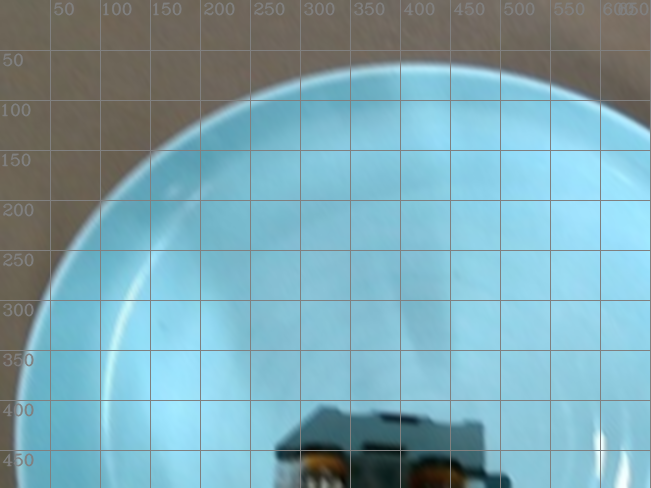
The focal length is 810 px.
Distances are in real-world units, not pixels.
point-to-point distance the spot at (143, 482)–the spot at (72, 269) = 5.9cm
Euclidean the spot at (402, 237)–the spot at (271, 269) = 3.2cm
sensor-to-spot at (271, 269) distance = 19.6cm
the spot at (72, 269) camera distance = 18.9cm
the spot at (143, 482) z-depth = 21.0cm
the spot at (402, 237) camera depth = 19.0cm
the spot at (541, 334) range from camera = 18.8cm
